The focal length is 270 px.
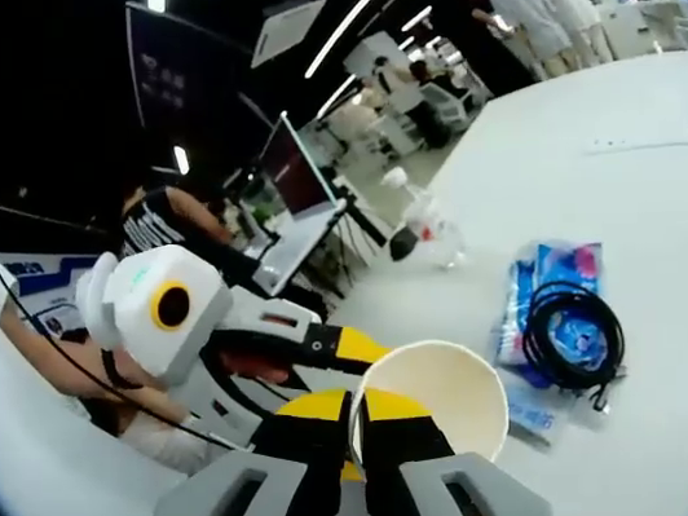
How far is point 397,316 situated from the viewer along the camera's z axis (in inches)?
17.34

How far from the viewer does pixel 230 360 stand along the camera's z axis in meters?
0.181

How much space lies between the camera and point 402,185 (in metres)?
0.374

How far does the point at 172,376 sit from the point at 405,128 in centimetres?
394.5

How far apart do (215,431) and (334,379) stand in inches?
13.06

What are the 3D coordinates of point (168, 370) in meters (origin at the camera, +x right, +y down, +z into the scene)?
(-0.100, 0.064, 0.123)

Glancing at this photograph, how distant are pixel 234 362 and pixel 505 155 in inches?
26.22

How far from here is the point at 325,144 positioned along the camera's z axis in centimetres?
506.6

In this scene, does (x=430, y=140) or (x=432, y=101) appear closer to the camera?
(x=432, y=101)

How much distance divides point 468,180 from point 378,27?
5.019 meters

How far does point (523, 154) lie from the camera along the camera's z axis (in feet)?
1.575

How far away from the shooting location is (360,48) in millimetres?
4002

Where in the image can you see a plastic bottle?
(427, 221)

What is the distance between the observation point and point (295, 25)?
218.6cm

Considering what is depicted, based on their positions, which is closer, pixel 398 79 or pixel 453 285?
pixel 453 285

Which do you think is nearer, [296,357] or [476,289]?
[296,357]

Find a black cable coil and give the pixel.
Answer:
(570,339)

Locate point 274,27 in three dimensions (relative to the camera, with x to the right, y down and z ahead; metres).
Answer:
(-0.728, -2.400, 2.029)

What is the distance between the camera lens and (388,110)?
340.5 centimetres

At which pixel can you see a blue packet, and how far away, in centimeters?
(548, 265), 23.9 centimeters
